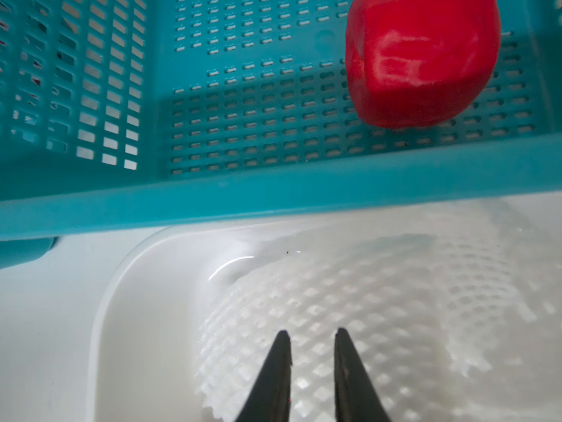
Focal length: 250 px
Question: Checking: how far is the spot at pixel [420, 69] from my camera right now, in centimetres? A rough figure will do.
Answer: 10 centimetres

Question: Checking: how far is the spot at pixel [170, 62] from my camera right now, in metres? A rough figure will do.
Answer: 0.22 metres

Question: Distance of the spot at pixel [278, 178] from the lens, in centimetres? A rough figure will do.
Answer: 7 centimetres

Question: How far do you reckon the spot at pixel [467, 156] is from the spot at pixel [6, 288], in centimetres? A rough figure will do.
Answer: 32 centimetres

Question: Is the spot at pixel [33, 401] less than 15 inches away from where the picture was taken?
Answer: yes

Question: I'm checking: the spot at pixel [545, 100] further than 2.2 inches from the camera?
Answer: yes

